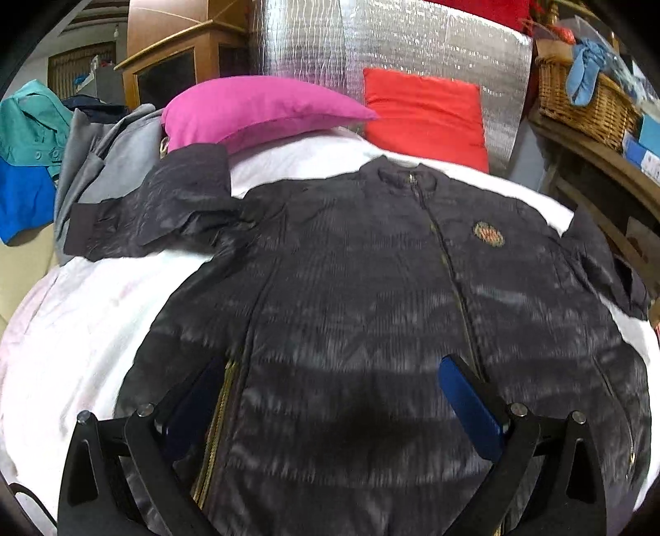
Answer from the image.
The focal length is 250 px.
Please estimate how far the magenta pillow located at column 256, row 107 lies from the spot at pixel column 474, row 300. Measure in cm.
45.5cm

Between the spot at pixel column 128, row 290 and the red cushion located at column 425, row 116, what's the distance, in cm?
85.5cm

